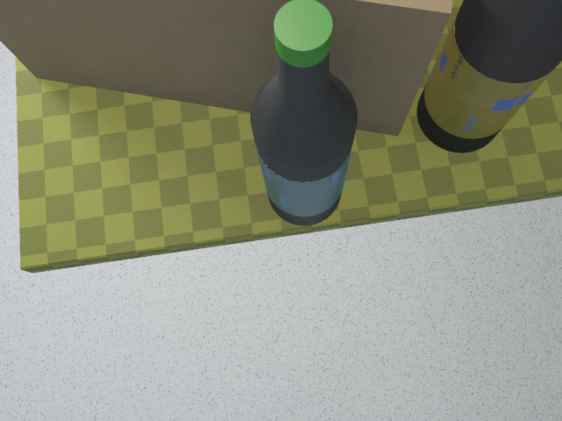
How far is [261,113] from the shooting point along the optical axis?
37.9cm

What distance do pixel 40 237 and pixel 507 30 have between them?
46.9cm

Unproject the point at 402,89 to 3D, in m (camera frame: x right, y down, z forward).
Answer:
(0.105, -0.105, 0.489)

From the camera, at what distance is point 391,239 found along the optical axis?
1.51 m

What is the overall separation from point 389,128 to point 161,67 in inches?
9.20

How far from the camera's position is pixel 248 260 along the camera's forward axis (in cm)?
151.1

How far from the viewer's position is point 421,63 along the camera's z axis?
444mm

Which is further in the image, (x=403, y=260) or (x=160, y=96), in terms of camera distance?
(x=403, y=260)

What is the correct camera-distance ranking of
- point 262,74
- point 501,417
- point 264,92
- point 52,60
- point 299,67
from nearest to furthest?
point 299,67 → point 264,92 → point 262,74 → point 52,60 → point 501,417

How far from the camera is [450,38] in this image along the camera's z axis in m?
0.46

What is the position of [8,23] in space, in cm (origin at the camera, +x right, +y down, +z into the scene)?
(-24.6, -16.9, 51.0)

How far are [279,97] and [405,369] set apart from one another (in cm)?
121.5

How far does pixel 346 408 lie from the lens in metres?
1.41

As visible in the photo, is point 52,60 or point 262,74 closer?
point 262,74

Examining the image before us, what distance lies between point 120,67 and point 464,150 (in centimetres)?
35.4

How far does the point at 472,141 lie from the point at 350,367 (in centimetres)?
99.6

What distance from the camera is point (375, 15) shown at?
39.4cm

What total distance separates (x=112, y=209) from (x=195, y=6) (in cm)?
24.4

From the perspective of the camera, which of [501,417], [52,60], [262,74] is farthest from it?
[501,417]

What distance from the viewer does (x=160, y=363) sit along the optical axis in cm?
145.4

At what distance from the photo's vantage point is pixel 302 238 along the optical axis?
4.984 feet

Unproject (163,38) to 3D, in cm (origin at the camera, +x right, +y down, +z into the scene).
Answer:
(-10.0, -14.7, 48.2)
